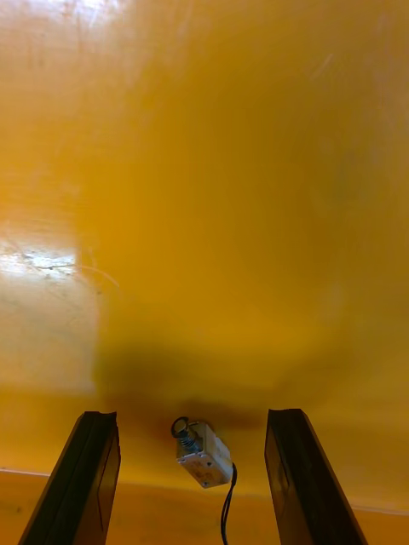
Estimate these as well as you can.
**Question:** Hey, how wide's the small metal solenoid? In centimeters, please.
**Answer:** That'd be about 1.4 cm.

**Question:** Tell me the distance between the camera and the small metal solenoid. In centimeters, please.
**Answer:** About 10.4 cm from the camera.

